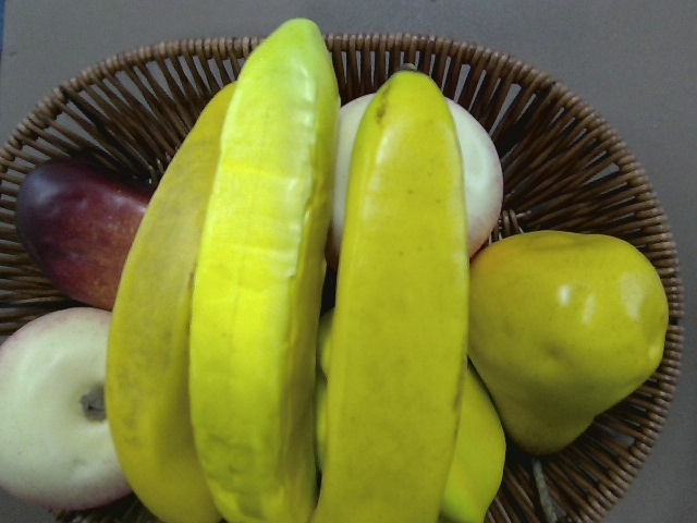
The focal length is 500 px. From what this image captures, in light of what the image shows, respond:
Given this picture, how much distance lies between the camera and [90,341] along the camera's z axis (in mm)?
194

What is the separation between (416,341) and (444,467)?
3.6 centimetres

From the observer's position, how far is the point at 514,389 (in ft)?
0.589

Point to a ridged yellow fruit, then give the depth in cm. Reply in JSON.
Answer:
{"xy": [263, 274], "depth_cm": 14.4}

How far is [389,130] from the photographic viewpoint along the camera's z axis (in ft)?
0.456

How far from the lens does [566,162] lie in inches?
8.34

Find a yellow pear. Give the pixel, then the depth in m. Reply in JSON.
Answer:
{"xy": [566, 328], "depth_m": 0.160}

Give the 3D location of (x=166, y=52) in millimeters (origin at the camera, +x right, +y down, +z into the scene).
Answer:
(-80, -90, 218)

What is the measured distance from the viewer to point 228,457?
149 millimetres

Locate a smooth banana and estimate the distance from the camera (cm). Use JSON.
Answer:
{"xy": [403, 306], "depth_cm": 13.4}

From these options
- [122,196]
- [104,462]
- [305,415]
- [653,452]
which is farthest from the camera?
[653,452]

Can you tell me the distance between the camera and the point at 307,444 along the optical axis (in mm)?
161

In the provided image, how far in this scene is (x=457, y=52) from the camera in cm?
20.3

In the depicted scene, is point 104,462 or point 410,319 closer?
point 410,319

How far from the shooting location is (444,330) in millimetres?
134

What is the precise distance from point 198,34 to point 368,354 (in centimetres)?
21.1

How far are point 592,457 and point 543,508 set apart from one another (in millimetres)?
29

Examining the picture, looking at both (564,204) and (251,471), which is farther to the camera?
(564,204)

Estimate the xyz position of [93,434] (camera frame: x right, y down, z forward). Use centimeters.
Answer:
(-9.4, 6.4, 18.3)
